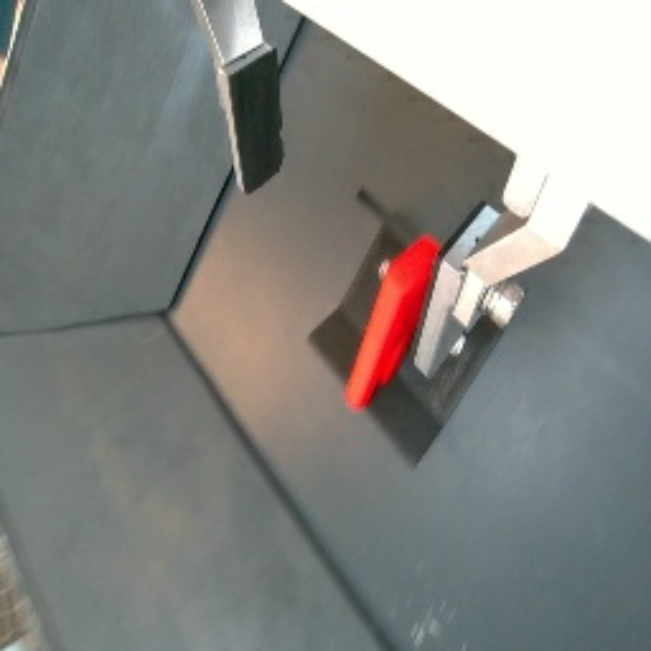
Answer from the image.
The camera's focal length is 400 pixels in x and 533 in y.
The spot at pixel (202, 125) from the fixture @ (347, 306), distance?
207 millimeters

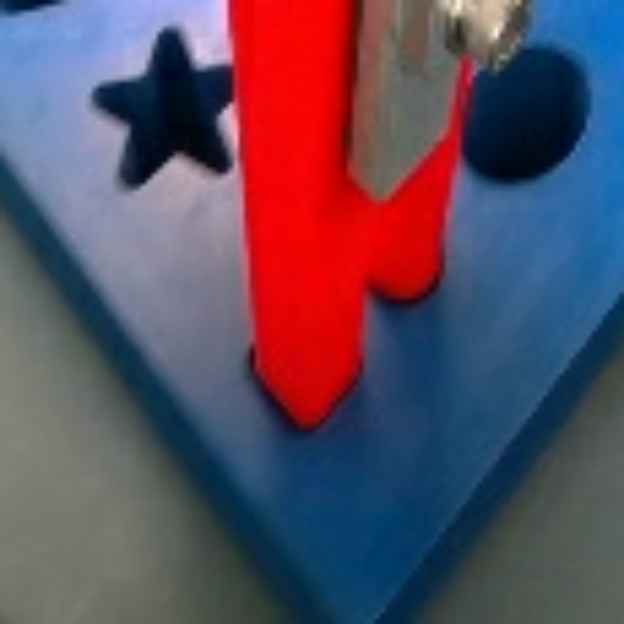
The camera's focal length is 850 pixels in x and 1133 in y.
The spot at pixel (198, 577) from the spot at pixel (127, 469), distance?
33 millimeters

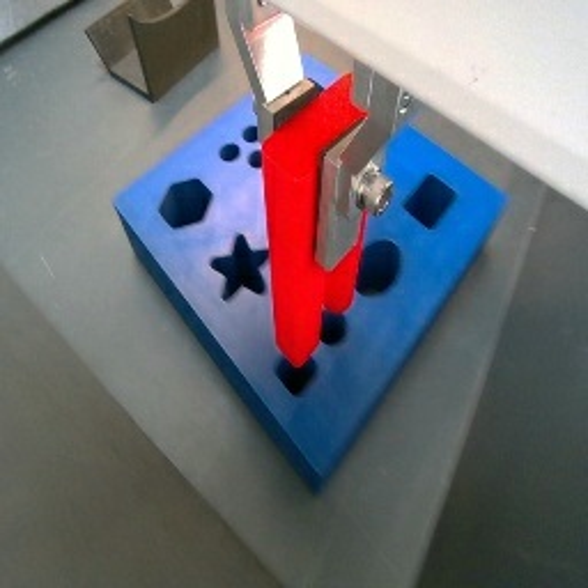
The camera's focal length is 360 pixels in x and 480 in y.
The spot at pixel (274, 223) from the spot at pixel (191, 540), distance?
154 millimeters

